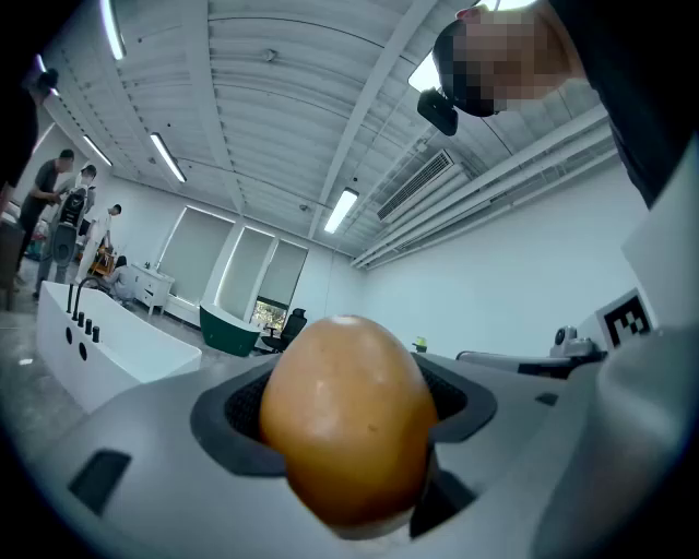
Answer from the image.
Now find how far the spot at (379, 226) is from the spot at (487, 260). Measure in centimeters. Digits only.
183.6
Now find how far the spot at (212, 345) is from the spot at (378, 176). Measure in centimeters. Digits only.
365.4
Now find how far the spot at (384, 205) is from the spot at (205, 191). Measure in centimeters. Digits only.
386.4
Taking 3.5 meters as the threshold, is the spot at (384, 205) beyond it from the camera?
Nope
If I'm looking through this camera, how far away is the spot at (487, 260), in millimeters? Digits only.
1358
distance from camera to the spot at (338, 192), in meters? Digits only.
2.259
